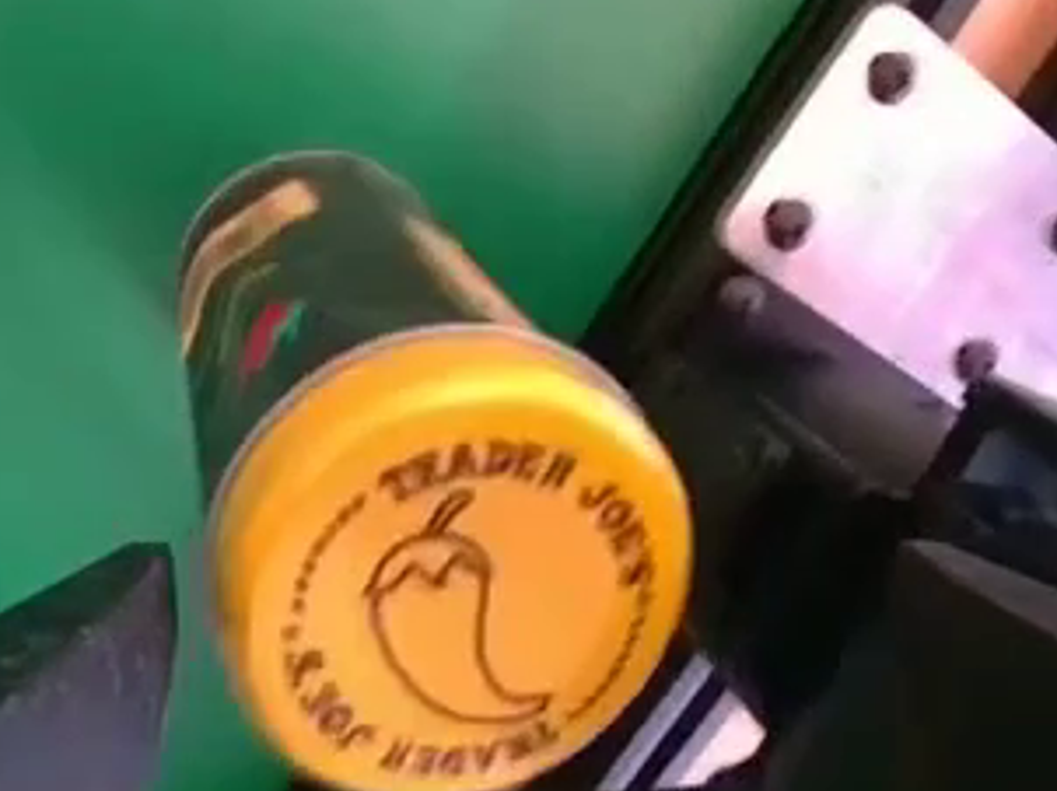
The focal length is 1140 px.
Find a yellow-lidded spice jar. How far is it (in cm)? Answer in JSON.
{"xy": [418, 579], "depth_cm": 12.2}
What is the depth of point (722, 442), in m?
0.18
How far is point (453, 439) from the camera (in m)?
0.12
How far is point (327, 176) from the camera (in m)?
0.20
